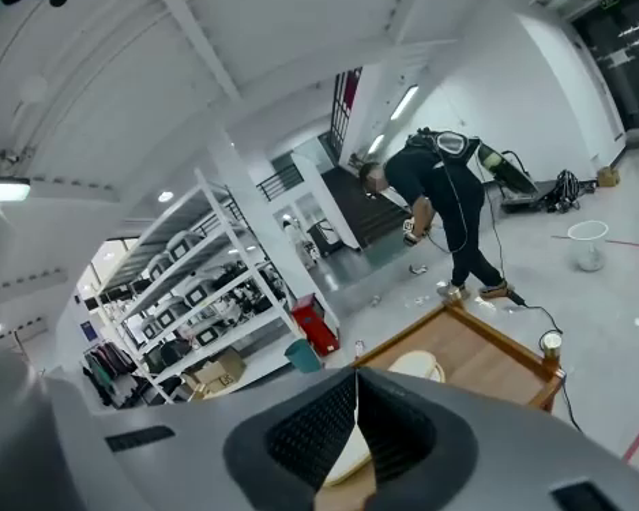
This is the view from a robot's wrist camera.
Q1. Tell me the distance between the camera and point (x=440, y=296). [centimeters]
A1. ~156 centimetres

Q2. What is the direct line distance between point (x=440, y=296) and point (x=468, y=172)? [centimeters]
A2. ~107 centimetres

Q3. Would you say point (x=248, y=206) lies more than 400 centimetres from where the camera is?
A3. nope

Q4. how far apart point (x=316, y=225) and point (x=470, y=218)
[centimeters]
A4. ~526 centimetres

Q5. I need to know which of point (x=179, y=320) and point (x=468, y=172) is farther from the camera.
A5. point (x=179, y=320)

Q6. distance camera point (x=414, y=274)
[centimeters]
A6. ~219 centimetres

